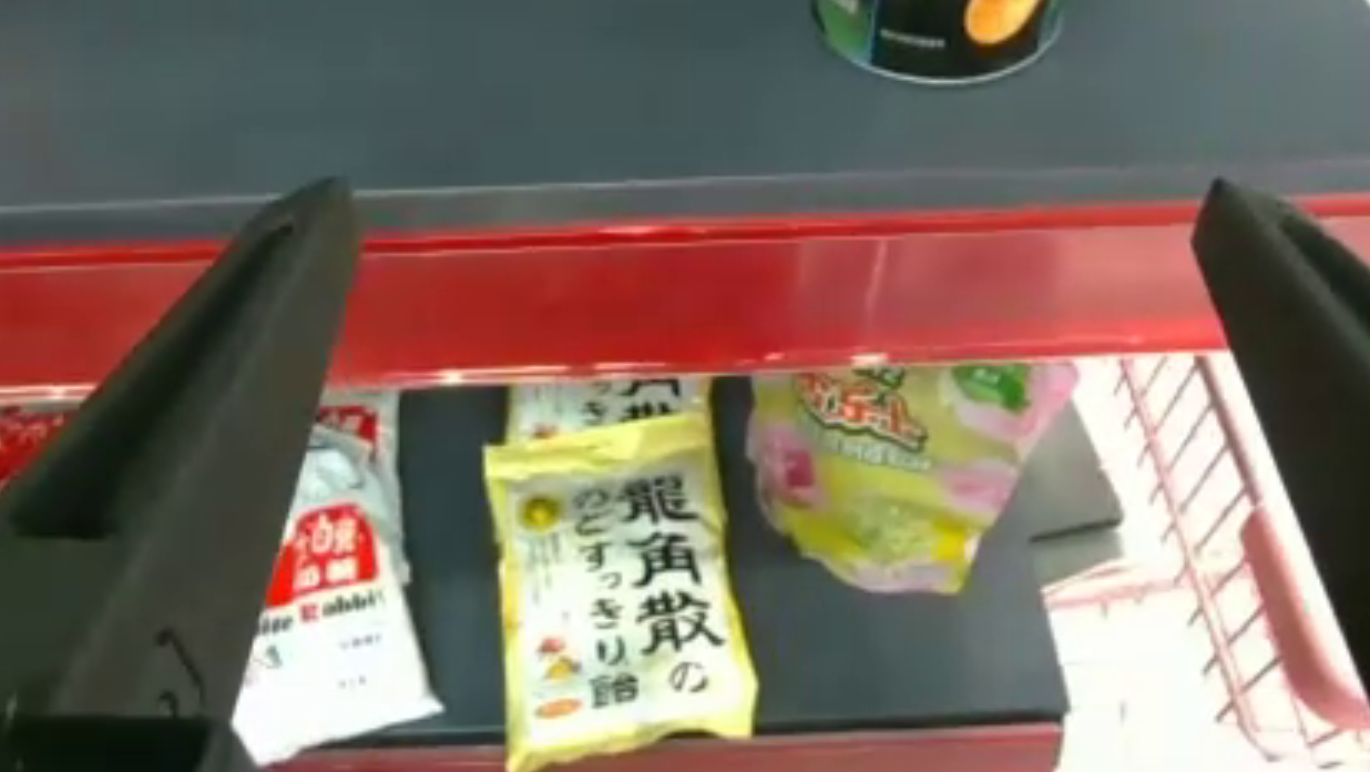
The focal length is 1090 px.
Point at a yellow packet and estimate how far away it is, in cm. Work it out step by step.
Position in the image: (620, 623)
Edge pixels: (581, 434), (636, 746)
Size in pixels = √((636 − 581)² + (746 − 434)²) = 317 px
Actual size ≈ 17.6 cm
Depth = focal length × actual size ÷ size in pixels = 1090 × 17.6 ÷ 317 = 60.5 cm
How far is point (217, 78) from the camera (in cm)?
29.8
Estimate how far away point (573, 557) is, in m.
0.615
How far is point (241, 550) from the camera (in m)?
0.092
